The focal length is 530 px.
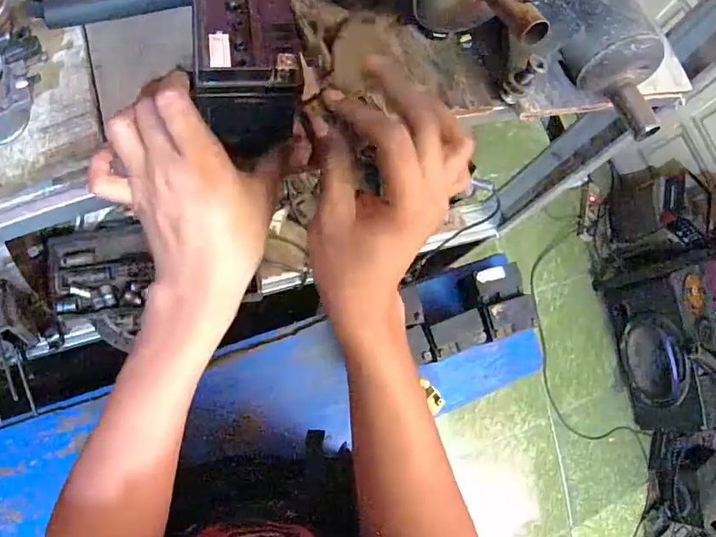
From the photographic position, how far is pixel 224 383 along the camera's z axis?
0.92m

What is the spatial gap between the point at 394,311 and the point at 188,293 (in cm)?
13.2

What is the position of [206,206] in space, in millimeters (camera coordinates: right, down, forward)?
(-89, -38, 308)

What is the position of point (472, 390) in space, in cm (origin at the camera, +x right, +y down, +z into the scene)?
(23.0, 22.9, 100.8)

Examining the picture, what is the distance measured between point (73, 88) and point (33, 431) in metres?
0.69

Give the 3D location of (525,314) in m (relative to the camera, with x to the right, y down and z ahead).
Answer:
(0.326, 0.079, 0.991)

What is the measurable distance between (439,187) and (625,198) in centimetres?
170.5

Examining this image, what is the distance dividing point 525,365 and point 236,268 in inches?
34.30

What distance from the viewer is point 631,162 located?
5.520ft

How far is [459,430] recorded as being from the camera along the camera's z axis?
1466 millimetres

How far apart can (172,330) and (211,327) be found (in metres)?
0.03

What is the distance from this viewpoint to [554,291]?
5.432 feet

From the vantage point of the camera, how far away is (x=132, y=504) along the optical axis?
11.50 inches

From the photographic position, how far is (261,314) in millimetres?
910

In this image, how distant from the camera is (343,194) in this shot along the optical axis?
0.30 metres

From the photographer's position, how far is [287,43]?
0.32 meters

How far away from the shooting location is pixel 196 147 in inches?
11.50
